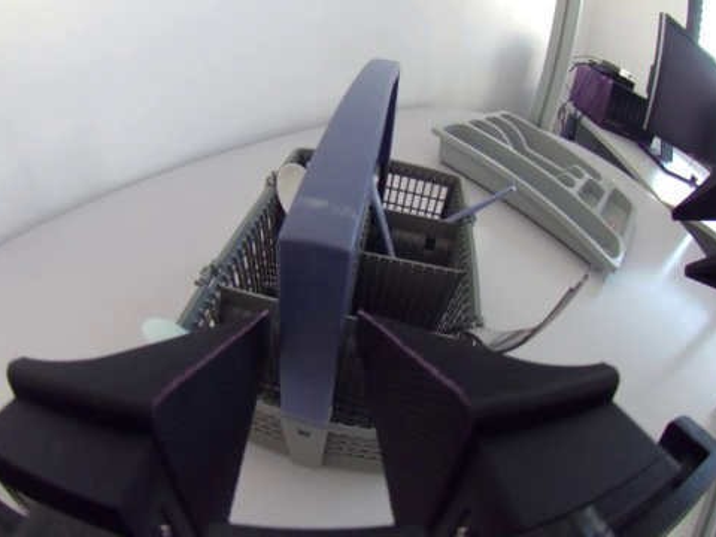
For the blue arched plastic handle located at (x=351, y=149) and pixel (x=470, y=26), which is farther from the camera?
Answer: pixel (x=470, y=26)
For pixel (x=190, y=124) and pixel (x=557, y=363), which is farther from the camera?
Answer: pixel (x=190, y=124)
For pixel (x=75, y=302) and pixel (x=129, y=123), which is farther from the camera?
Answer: pixel (x=129, y=123)
